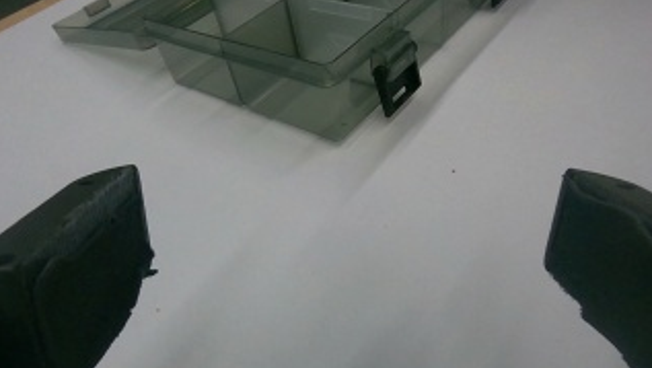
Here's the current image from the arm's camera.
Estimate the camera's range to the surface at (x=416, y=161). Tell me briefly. It's 7.6 inches away.
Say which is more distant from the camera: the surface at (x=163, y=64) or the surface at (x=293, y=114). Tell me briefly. The farther one is the surface at (x=163, y=64).
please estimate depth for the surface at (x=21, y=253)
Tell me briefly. It's 2.5 inches away.
